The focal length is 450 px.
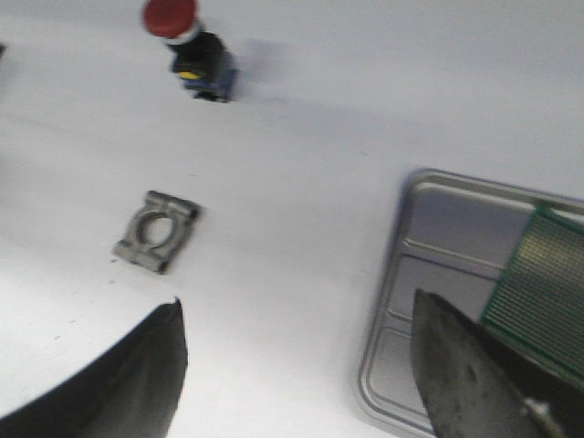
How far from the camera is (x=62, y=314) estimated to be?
12.18 inches

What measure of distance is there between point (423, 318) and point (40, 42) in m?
0.453

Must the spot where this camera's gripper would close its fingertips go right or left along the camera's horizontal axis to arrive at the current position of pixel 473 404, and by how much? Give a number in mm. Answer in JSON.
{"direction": "right", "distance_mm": 30}

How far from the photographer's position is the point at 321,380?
0.853 ft

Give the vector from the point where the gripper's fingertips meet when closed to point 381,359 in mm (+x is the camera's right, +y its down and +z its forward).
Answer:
(49, 54, 139)

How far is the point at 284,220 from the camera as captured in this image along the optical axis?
304 millimetres

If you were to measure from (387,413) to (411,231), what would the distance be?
10.6 centimetres

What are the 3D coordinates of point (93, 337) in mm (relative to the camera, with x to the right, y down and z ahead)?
(-129, 85, 298)

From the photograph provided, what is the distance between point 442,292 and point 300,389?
0.326 ft

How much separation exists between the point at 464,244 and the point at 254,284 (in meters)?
0.133

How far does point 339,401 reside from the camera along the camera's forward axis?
25.4cm

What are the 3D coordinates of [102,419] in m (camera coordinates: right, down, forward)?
(-0.029, 0.033, 0.070)

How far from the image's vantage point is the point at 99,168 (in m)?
0.353

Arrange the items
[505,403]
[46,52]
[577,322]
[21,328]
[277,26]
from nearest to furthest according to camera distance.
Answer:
[505,403] → [577,322] → [21,328] → [277,26] → [46,52]

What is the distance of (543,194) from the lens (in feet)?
0.876

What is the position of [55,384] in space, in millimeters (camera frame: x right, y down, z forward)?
(-150, 113, 291)

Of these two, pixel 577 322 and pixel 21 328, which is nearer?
pixel 577 322

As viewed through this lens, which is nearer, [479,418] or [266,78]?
[479,418]

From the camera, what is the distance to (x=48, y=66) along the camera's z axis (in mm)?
410

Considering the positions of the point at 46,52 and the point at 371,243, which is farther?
the point at 46,52

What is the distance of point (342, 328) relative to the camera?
26.9 cm

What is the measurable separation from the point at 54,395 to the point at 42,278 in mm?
285

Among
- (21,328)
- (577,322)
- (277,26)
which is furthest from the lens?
(277,26)

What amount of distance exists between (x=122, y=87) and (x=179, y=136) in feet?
0.258

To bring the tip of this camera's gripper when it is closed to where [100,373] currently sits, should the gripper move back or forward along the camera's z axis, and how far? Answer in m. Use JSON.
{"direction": "back", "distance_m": 0.035}

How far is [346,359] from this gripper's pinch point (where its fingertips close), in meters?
0.158

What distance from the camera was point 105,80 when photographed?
0.389 meters
